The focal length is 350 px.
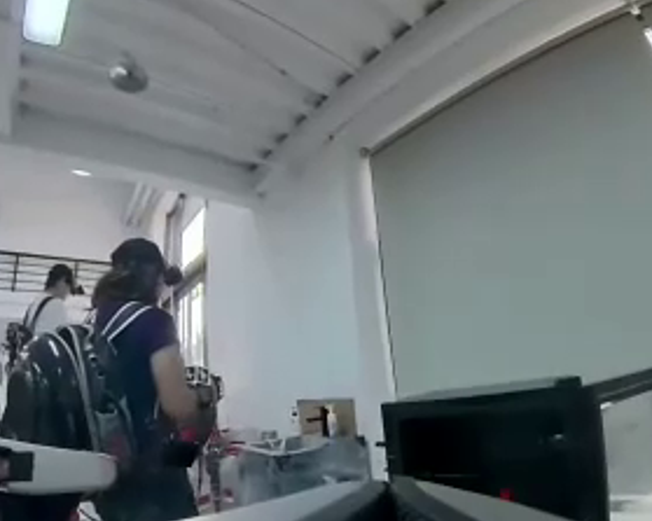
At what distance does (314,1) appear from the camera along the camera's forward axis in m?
1.706

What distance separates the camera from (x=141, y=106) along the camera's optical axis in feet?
7.630

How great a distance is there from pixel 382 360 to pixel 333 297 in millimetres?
486

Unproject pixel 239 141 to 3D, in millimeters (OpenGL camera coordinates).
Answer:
(-695, 944, -2812)

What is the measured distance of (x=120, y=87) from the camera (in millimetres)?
1668

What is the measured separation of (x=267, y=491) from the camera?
1.464 metres

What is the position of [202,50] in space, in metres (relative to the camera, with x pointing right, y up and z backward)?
(-0.750, 1.228, -1.961)

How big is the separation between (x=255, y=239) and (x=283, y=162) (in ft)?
2.382

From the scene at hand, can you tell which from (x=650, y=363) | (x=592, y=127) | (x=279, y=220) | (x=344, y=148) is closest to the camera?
(x=650, y=363)

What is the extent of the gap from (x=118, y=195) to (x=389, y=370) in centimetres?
783.8

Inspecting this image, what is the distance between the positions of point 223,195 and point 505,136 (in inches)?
89.16

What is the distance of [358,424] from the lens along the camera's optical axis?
70.67 inches

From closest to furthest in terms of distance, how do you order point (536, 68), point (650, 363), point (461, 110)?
point (650, 363) < point (536, 68) < point (461, 110)

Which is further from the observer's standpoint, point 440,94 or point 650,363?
point 440,94

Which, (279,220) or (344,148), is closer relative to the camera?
(344,148)

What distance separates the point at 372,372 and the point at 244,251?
1.871m

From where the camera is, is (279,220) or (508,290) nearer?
(508,290)

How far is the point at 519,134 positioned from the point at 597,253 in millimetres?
710

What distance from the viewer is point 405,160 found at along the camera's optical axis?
2132 mm

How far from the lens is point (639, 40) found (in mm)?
1088

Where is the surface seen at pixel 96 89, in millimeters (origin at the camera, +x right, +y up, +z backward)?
(-1503, 1117, -2102)

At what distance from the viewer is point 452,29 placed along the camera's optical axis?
162.1 cm

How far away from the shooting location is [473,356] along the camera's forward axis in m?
1.557
